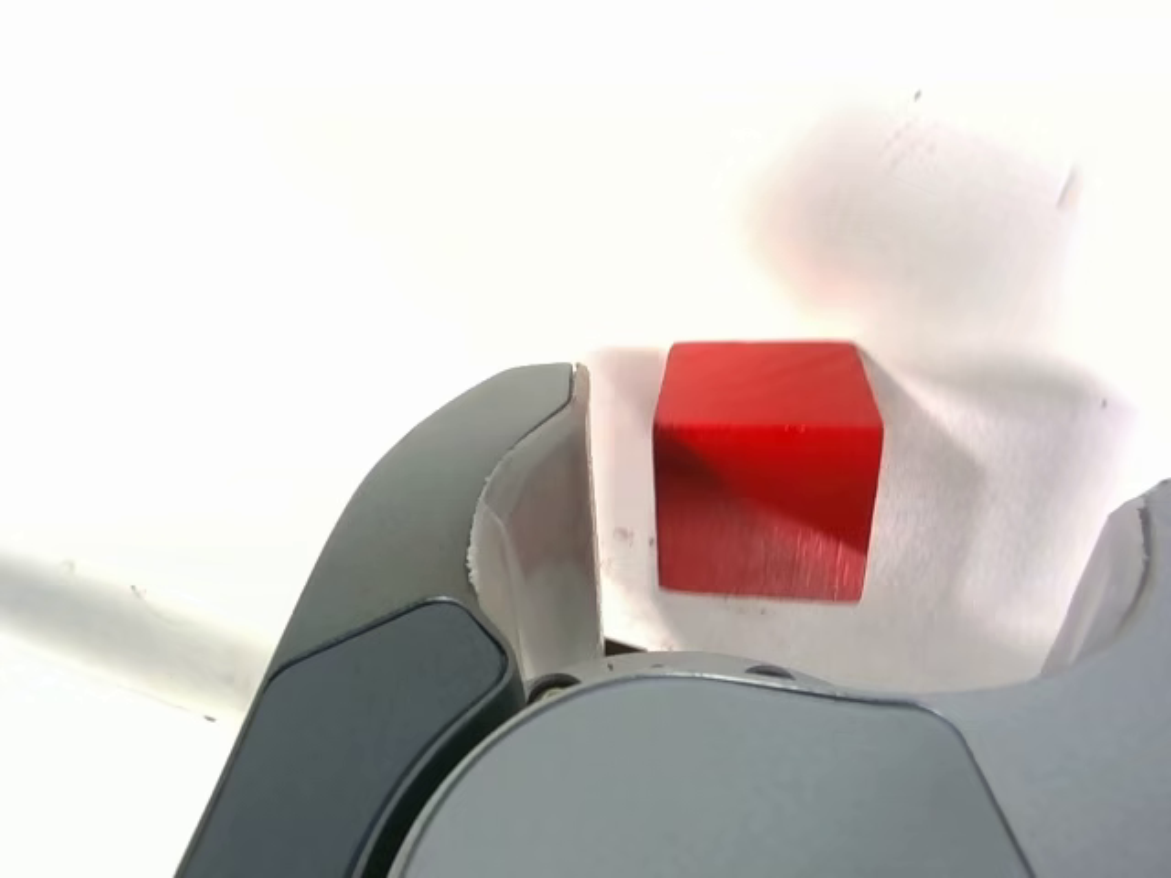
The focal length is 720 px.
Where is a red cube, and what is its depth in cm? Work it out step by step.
Position in the image: (767, 467)
Endpoints: (654, 472), (879, 472)
Apparent size = 879 - 654 = 225 px
Real size ≈ 3.6 cm
Depth = focal length * real size / apparent size = 720 * 3.6 / 225 = 11.5 cm
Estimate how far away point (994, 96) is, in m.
0.128
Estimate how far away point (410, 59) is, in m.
0.145
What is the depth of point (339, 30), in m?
0.145
